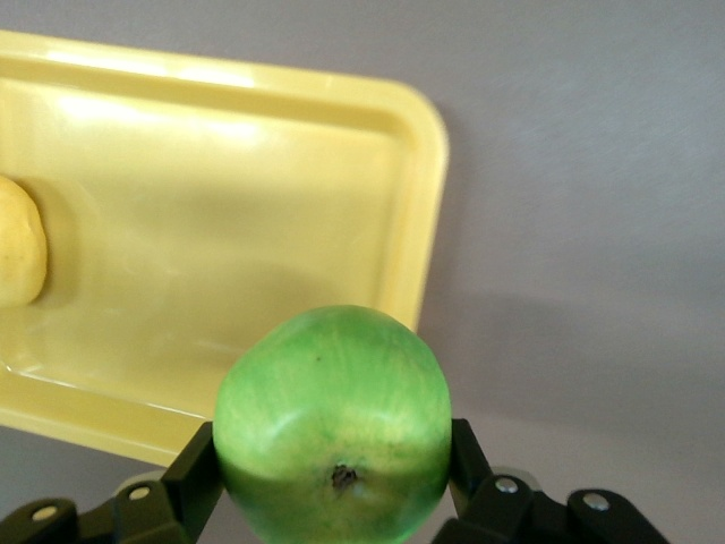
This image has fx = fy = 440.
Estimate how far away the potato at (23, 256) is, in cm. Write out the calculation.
Actual span ~ 7.4 cm
Edge pixels: (23, 190), (23, 304)
Apparent span = 304 - 190 = 114 px
Depth = focal length * actual span / apparent span = 440 * 7.4 / 114 = 28.6 cm
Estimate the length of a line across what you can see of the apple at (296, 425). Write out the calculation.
Actual span ~ 7.2 cm
Edge pixels: (213, 425), (450, 425)
Apparent span = 450 - 213 = 237 px
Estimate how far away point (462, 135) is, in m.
0.249
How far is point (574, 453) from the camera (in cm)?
28.4
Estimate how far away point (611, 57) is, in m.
0.229
